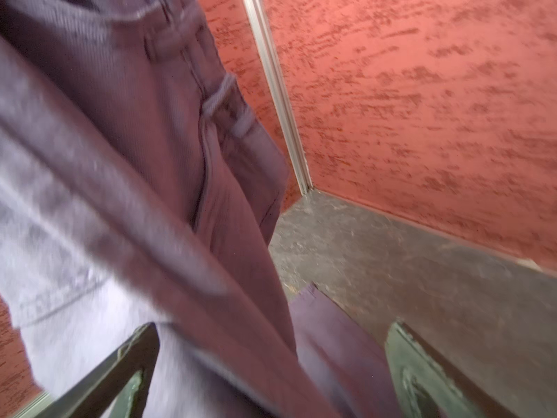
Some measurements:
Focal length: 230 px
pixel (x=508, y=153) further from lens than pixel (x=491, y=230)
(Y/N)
N
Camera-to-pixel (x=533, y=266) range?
I'd say 433 mm.
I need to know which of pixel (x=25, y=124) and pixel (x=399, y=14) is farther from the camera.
Pixel (x=399, y=14) is the farther one.
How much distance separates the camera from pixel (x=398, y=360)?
91 mm or so.
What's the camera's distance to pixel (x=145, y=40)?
133 mm, roughly.
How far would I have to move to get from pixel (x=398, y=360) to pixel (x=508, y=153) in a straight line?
Somewhere around 456 mm.
